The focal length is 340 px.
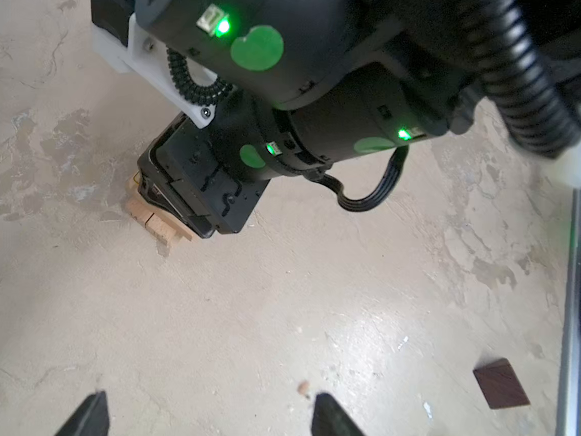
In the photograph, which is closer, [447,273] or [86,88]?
[86,88]

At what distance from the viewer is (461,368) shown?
36.8 centimetres

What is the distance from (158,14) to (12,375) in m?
0.277

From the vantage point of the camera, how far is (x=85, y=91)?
0.318m

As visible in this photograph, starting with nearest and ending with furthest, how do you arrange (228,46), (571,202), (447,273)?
(228,46) < (447,273) < (571,202)

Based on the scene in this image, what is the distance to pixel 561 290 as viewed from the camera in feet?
1.448

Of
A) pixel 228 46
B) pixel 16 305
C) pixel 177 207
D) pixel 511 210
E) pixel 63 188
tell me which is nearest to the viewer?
pixel 228 46

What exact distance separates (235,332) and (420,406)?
0.168 m

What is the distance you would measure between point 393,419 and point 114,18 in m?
0.350

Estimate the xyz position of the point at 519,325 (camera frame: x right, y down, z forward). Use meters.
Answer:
(0.214, 0.094, 0.407)

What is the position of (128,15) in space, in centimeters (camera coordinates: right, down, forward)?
(-8.3, -9.8, 15.6)

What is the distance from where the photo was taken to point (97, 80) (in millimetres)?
328

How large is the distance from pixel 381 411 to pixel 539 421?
14.8cm

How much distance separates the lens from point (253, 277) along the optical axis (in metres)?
0.322

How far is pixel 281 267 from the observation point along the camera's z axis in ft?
1.099

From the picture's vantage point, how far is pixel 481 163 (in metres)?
0.476

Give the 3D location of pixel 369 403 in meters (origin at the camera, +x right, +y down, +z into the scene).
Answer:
(0.060, 0.143, 0.324)

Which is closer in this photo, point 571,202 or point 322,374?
point 322,374

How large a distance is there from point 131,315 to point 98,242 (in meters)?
0.067

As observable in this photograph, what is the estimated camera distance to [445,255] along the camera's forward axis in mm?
407

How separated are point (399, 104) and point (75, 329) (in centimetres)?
27.1

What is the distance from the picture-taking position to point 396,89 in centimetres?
12.7
